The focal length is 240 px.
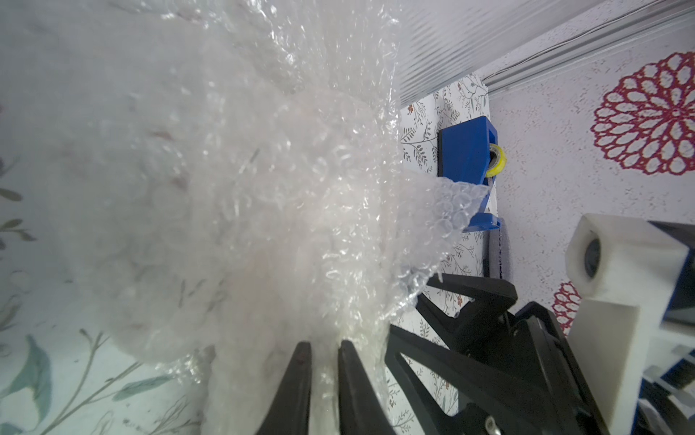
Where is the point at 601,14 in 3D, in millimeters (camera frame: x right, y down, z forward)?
(530, -370, 478)

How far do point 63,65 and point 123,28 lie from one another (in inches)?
1.20

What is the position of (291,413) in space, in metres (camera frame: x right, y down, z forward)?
(-0.010, 0.047, 0.061)

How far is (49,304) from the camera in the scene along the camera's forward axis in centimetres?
10.0

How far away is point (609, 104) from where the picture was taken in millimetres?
507

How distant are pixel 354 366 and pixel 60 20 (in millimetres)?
180

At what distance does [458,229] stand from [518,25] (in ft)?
0.35

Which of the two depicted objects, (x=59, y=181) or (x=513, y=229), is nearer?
(x=59, y=181)

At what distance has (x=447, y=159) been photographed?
1.225 feet

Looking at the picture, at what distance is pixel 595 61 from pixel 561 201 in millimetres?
283

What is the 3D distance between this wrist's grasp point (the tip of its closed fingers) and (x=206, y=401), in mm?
91

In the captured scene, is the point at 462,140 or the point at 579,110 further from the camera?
the point at 579,110

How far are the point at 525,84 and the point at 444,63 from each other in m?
0.65

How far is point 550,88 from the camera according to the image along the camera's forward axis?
0.58 m

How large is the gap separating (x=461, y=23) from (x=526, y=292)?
66.7 centimetres

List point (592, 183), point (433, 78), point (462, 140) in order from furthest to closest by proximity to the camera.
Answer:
point (592, 183), point (462, 140), point (433, 78)

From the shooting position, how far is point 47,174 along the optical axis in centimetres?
10.2

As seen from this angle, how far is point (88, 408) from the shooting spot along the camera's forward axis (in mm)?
106

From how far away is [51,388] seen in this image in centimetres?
9.9

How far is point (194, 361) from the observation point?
13.3cm

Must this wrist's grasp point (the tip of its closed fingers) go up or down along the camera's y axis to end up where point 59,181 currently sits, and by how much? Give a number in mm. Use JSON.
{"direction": "up", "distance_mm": 64}

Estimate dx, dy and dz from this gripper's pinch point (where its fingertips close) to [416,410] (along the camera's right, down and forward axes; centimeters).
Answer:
(4.4, 4.6, 3.2)

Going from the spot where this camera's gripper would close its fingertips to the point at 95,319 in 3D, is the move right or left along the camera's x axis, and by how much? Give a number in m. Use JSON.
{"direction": "left", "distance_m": 0.107}

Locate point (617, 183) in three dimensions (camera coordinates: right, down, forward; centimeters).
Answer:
(58.0, -6.1, 49.2)

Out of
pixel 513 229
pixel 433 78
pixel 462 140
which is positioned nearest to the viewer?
pixel 433 78

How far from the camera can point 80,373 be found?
105 mm
